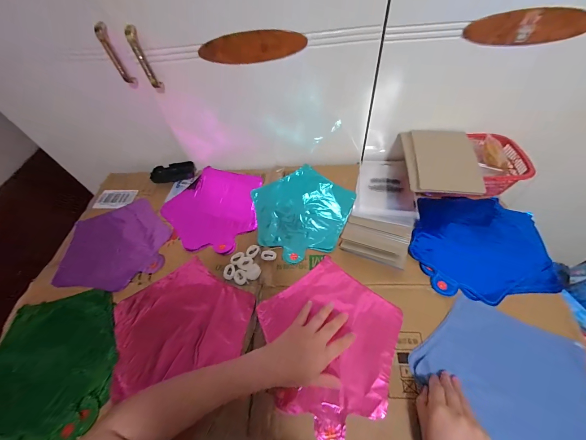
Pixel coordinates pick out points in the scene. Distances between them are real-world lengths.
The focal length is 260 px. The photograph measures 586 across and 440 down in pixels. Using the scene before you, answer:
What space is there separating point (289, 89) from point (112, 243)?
0.534 m

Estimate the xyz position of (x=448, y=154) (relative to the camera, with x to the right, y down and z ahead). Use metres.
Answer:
(0.330, -0.139, 0.541)

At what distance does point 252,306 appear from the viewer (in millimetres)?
464

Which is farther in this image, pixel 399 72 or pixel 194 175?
pixel 194 175

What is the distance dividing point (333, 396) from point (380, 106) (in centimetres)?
56.4

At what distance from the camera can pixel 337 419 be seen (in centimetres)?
36.8

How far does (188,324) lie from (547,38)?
0.776m

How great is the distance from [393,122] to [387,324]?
46.5cm

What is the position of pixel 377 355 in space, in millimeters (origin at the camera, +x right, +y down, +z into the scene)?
(133, 213, 401)

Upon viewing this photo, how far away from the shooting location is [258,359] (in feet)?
1.136

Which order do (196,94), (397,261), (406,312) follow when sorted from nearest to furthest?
(406,312)
(397,261)
(196,94)

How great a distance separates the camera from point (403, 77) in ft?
1.773

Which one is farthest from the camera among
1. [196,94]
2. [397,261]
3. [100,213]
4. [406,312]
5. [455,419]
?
[100,213]

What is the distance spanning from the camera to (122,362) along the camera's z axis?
1.370 ft

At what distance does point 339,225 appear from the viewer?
549 millimetres

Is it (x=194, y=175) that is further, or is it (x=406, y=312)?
(x=194, y=175)

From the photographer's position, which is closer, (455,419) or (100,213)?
(455,419)

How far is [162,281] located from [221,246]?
0.422ft

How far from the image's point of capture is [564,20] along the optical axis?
1.329ft

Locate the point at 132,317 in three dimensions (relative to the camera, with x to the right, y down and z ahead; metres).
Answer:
(-0.289, 0.174, 0.459)

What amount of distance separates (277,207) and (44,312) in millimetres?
488

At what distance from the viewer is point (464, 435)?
0.294 m

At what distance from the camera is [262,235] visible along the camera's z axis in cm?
53.9
